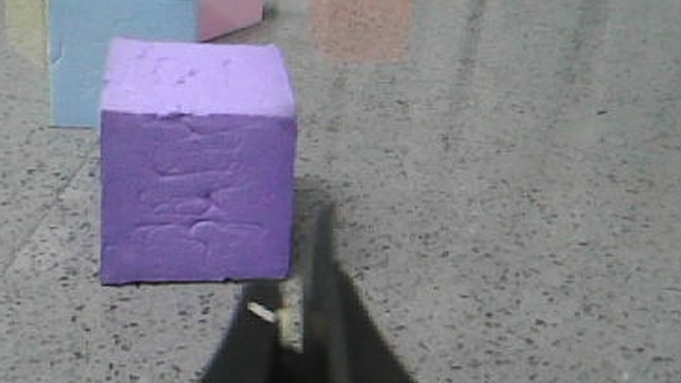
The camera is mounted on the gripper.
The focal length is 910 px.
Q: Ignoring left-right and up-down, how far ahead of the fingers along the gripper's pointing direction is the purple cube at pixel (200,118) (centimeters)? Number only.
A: 14.8
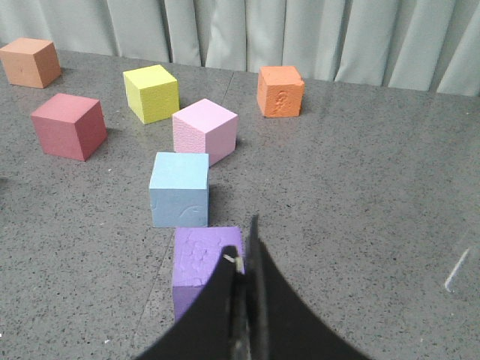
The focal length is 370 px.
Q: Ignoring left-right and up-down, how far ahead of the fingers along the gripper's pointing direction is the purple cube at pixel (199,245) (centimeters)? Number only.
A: 17.7
